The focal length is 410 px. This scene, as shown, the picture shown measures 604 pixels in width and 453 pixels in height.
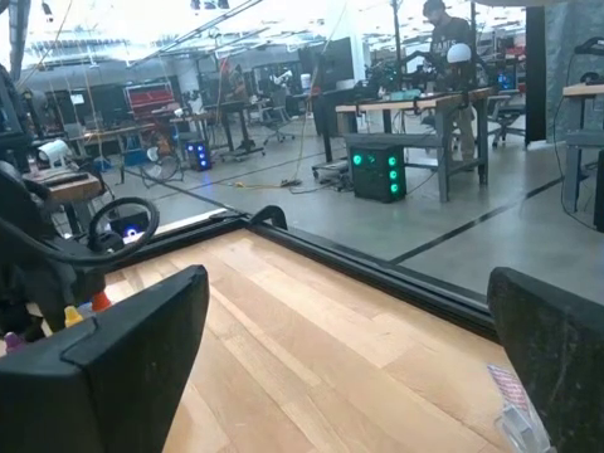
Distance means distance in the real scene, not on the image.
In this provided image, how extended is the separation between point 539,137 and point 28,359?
184.51 inches

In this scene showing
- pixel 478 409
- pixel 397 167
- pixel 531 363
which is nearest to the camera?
pixel 531 363

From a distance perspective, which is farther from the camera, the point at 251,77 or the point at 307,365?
the point at 251,77

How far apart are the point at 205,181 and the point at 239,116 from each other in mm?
1041

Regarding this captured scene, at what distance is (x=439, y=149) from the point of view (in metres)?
3.108

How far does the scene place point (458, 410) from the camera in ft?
0.981

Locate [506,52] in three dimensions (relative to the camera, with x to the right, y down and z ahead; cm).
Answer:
(206.1, -175.7, 406.9)

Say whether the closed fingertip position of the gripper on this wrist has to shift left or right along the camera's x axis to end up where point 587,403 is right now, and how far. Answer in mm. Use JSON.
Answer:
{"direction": "right", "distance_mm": 40}

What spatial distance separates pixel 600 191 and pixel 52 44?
4.759 m

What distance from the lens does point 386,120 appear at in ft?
11.971

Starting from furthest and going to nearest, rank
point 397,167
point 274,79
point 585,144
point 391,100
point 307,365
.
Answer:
point 274,79 > point 397,167 > point 391,100 > point 585,144 > point 307,365

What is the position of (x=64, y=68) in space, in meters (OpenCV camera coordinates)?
(-2.371, -1.579, 4.077)

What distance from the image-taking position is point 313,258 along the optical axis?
613 millimetres

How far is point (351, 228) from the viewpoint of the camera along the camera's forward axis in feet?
9.626

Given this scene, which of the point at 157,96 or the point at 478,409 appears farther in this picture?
the point at 157,96

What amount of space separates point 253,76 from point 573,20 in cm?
321.6

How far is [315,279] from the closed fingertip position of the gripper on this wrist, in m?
0.442

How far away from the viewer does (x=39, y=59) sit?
3976 mm

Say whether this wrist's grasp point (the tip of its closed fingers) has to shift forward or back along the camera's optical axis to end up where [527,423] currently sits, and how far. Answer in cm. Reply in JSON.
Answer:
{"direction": "forward", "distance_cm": 15.1}

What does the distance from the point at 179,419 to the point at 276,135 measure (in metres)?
4.813

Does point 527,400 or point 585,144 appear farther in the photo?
point 585,144

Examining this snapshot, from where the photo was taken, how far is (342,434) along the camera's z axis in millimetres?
297

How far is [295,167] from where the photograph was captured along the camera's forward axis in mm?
4387

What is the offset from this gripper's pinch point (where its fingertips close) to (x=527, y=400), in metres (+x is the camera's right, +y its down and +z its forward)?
(0.140, 0.098, 0.161)

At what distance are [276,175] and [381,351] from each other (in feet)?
12.990

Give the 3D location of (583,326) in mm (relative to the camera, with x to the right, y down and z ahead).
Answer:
(51, 18, 73)

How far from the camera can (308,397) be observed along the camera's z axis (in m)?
0.340
